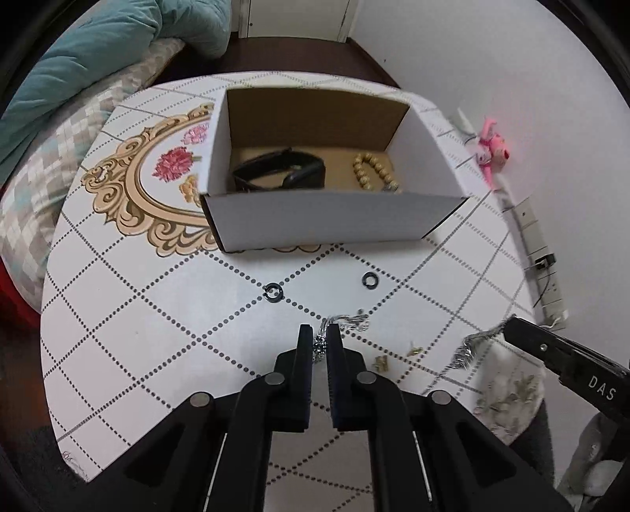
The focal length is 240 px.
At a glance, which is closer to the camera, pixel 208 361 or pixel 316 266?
pixel 208 361

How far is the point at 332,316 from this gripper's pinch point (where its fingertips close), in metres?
0.043

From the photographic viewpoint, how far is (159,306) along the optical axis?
150mm

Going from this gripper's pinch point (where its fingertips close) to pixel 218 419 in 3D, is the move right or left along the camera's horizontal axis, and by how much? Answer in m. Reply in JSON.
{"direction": "left", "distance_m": 0.033}

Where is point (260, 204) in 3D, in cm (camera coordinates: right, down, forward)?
(-3.1, -3.4, 12.6)

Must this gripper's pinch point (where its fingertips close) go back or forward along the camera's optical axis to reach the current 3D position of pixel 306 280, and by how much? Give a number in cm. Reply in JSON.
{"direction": "forward", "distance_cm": 4.8}

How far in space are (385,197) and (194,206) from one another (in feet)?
0.501

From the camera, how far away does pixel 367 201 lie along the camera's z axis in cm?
14.0

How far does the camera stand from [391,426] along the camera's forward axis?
2.16 inches

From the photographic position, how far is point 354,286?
0.184m

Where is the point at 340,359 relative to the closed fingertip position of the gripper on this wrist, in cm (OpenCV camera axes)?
(1.0, 0.2, -4.0)

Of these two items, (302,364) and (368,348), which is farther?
(368,348)

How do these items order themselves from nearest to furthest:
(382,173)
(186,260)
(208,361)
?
(208,361), (186,260), (382,173)

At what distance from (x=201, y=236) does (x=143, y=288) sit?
0.064m

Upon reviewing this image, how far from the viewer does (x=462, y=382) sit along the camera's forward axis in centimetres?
17.0

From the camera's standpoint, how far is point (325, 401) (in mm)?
150

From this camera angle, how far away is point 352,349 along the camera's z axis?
0.546 feet

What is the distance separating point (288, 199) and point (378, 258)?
3.99 inches

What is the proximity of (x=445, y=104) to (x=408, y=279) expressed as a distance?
3.552 feet

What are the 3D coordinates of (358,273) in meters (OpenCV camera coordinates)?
(0.033, 0.006, 0.188)

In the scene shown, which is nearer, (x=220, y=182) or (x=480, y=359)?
(x=220, y=182)

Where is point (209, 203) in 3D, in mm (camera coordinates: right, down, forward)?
(-57, -34, 116)

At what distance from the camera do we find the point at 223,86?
0.835 feet

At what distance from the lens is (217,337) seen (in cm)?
15.2

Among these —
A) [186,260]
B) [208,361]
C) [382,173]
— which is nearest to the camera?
[208,361]

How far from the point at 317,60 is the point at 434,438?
1.871 metres

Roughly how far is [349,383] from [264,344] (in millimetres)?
92
